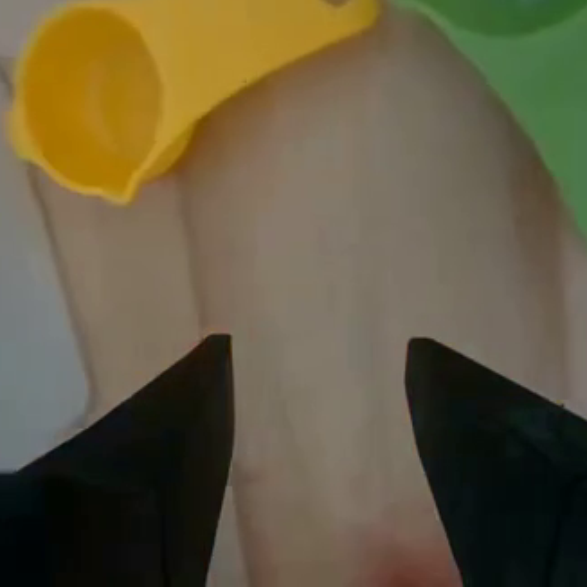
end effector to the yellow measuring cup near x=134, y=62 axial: 5.1 in
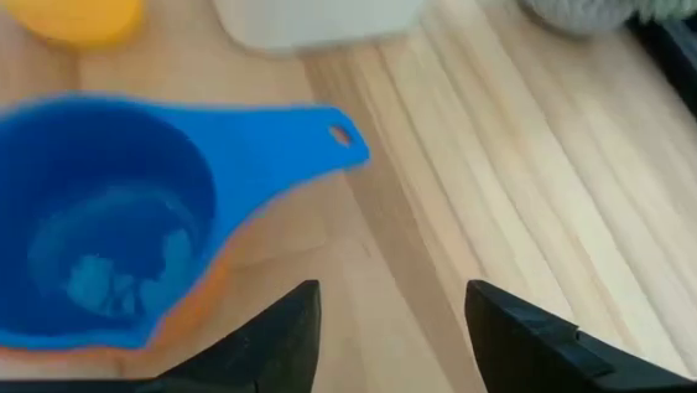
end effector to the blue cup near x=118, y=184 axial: 2.6 in
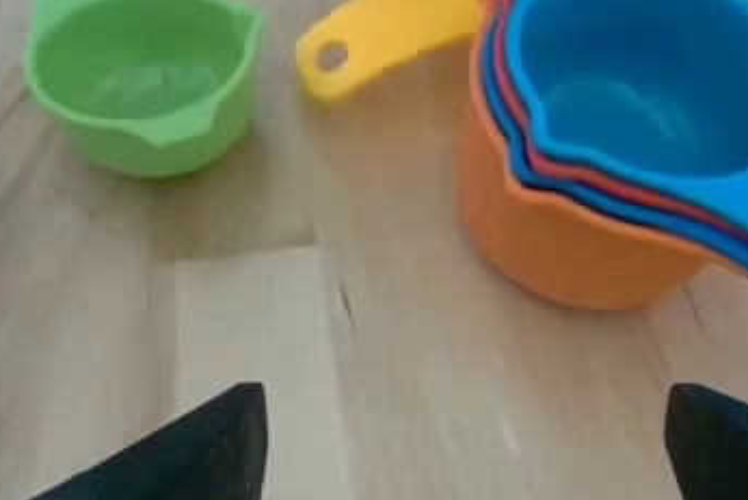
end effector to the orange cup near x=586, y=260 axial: 2.9 in
